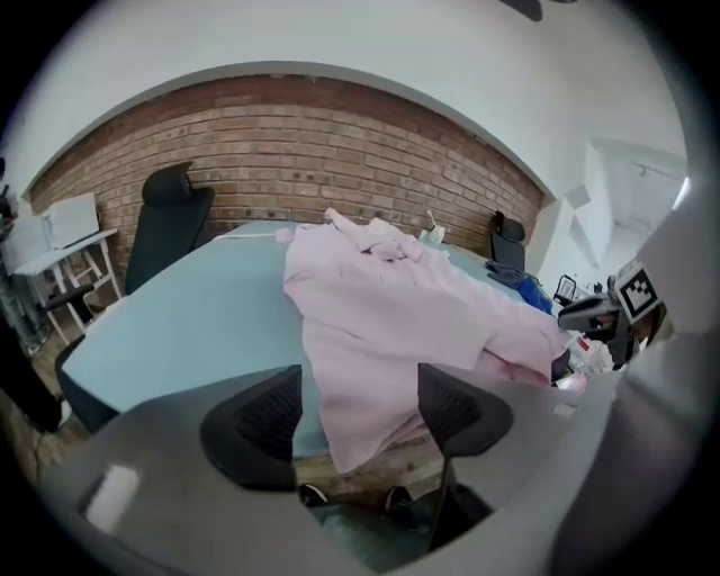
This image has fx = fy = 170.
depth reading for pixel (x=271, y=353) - 14.0 centimeters
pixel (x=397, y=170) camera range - 71.2 centimeters
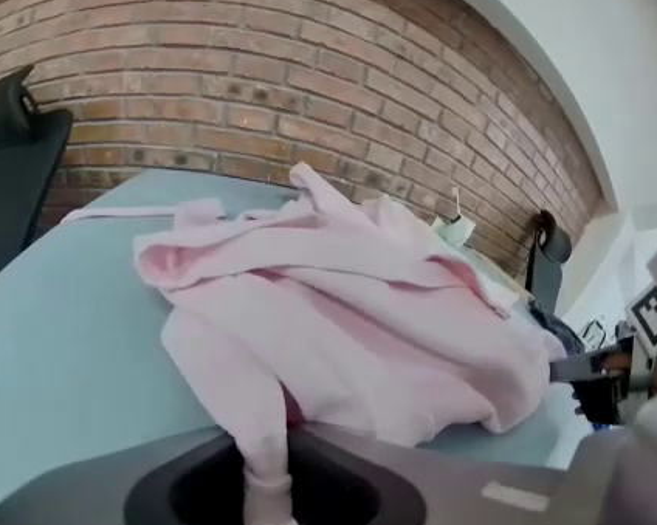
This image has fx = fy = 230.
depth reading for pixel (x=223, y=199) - 38.9 centimeters
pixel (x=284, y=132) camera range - 54.5 centimeters
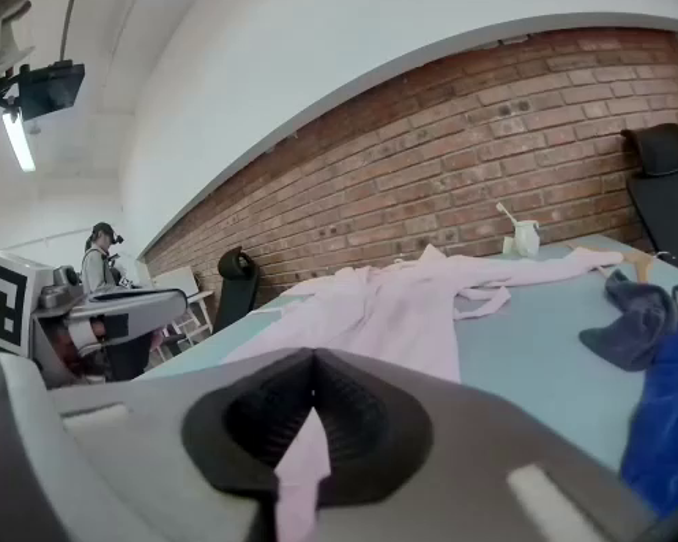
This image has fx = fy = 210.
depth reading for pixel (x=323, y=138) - 73.9 centimeters
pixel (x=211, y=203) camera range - 121.1 centimeters
